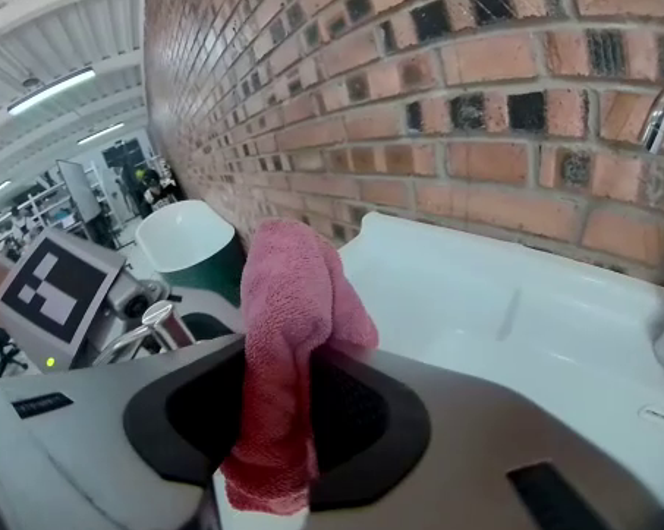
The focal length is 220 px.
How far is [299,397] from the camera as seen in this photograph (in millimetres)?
99

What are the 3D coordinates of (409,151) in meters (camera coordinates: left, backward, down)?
(-0.129, -0.321, -0.172)

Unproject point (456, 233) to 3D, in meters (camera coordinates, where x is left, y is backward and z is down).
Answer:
(-0.198, -0.341, -0.044)

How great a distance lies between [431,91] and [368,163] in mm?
168

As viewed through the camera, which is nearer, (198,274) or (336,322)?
(336,322)

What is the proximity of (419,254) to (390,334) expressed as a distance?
0.144 m

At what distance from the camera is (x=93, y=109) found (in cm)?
173.3

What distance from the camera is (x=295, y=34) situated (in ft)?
0.958

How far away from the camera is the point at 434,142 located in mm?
287

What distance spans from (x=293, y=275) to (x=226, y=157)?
40.74 inches

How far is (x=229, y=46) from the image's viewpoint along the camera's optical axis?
16.43 inches

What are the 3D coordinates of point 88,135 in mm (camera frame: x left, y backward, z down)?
(4184, -1974, -2141)

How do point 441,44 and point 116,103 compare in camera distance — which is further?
point 116,103

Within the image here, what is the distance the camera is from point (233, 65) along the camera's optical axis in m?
0.461

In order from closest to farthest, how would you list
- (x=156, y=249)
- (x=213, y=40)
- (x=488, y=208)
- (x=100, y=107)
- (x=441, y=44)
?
(x=441, y=44)
(x=488, y=208)
(x=213, y=40)
(x=156, y=249)
(x=100, y=107)

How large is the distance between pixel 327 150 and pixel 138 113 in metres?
4.379

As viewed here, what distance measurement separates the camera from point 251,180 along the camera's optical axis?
80.6 cm

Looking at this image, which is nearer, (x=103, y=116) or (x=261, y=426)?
(x=261, y=426)

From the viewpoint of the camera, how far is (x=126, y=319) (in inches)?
4.25

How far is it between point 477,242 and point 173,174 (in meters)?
3.784

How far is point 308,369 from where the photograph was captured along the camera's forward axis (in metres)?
0.098

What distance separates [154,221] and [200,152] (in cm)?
88.7

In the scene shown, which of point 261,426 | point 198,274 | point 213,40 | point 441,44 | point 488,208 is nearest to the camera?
point 261,426
